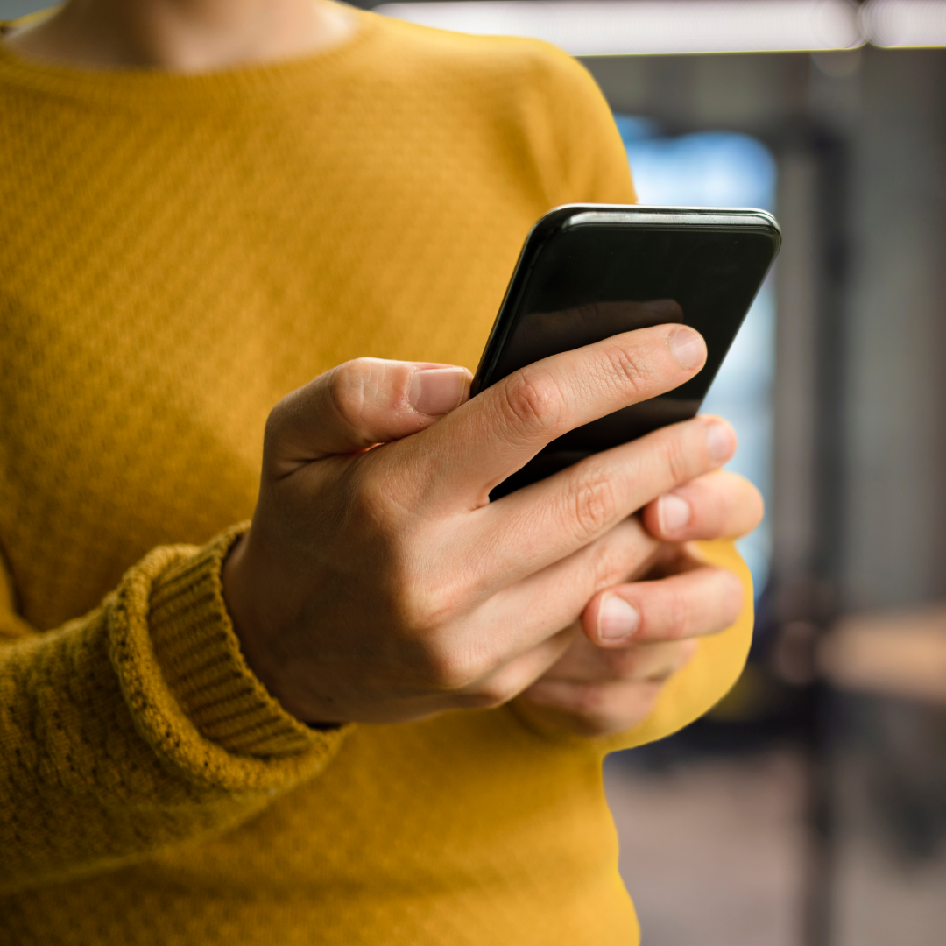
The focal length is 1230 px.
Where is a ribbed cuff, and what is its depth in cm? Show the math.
Pixel: (215, 660)
Opposite edges: (172, 565), (260, 756)
Apparent size = sqrt((260 - 172)**2 + (756 - 565)**2) = 210 px
Real size ~ 6.2 cm
Depth = focal length * real size / apparent size = 1230 * 6.2 / 210 = 36.3 cm
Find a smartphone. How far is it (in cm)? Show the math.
Pixel: (626, 295)
Opposite edges: (473, 394), (763, 210)
Apparent size = sqrt((763 - 473)**2 + (394 - 210)**2) = 343 px
Real size ~ 9.6 cm
Depth = focal length * real size / apparent size = 1230 * 9.6 / 343 = 34.4 cm
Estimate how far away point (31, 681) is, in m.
0.390
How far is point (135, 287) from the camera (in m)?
0.452
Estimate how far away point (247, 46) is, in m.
0.486
